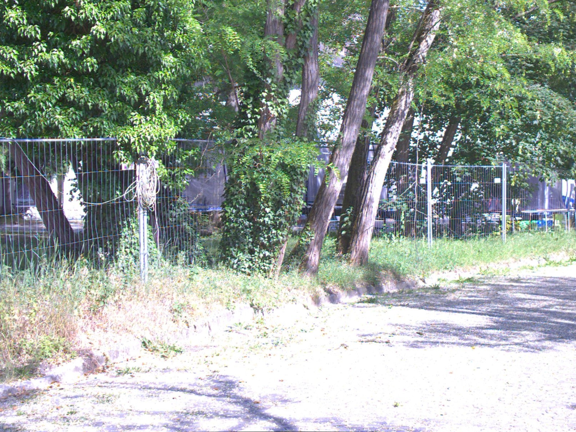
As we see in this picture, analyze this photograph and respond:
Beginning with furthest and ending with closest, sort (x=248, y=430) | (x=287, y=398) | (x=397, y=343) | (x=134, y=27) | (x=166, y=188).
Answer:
1. (x=166, y=188)
2. (x=134, y=27)
3. (x=397, y=343)
4. (x=287, y=398)
5. (x=248, y=430)

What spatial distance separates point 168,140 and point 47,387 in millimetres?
4569

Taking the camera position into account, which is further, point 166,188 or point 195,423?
point 166,188

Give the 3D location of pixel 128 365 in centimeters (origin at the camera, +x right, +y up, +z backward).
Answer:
(-147, -137, -1133)

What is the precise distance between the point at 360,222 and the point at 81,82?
23.4 feet

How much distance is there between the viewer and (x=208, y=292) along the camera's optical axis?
14445 mm

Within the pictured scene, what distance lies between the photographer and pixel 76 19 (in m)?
12.8

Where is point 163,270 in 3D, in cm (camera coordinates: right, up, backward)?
(-138, -60, -1365)

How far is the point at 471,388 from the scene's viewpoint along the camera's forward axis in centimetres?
953

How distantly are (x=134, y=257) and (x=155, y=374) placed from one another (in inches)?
190

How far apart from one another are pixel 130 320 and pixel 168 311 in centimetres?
59

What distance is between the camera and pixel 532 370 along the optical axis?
10482 millimetres

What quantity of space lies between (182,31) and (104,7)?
980 millimetres

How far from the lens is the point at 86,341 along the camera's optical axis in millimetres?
11133

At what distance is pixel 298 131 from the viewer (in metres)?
16.9

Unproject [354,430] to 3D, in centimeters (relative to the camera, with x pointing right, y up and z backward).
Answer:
(43, -137, -794)

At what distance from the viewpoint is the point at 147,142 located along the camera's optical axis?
44.3 feet

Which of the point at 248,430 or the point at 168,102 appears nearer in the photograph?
the point at 248,430

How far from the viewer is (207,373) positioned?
34.2 ft

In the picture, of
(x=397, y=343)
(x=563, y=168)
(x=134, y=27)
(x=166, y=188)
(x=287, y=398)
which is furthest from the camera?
(x=563, y=168)

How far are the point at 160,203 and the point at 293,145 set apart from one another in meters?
1.70

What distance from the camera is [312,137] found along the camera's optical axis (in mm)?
15446

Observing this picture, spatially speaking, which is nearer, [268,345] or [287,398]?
[287,398]
